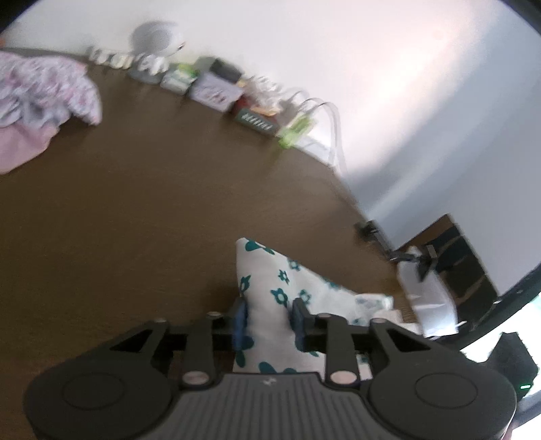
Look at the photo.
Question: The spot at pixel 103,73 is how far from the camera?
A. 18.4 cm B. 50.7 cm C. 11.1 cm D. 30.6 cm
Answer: D

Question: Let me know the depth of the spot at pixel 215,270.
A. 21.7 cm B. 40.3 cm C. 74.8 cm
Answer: A

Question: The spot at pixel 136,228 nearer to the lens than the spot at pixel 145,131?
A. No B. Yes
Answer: B

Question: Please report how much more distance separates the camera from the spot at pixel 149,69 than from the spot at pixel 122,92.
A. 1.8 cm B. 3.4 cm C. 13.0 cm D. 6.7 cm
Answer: D

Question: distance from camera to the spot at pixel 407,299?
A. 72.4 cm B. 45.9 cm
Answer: B

